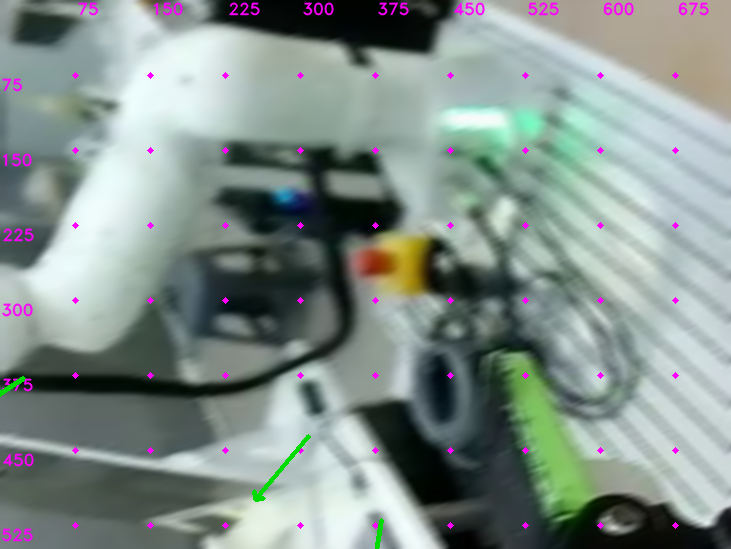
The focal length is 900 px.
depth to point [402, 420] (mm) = 1099
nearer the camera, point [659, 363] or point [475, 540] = point [659, 363]
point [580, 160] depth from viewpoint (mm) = 900
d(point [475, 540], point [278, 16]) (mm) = 1380
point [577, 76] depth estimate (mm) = 899
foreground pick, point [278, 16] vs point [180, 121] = point [180, 121]
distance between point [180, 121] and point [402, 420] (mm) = 459
